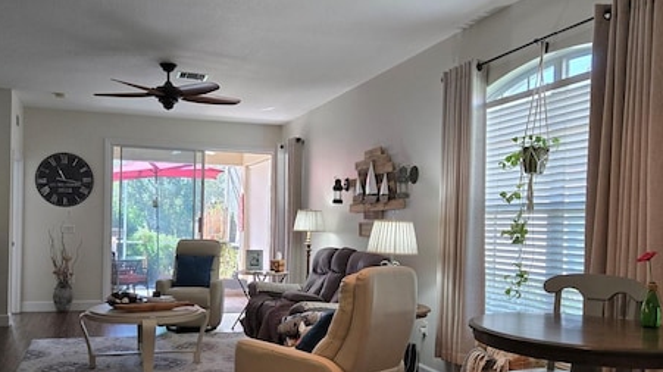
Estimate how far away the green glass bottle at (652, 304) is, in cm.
240.0
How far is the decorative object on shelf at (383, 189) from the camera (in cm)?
538.3
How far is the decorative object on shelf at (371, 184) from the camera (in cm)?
560.5
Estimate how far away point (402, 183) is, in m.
5.168
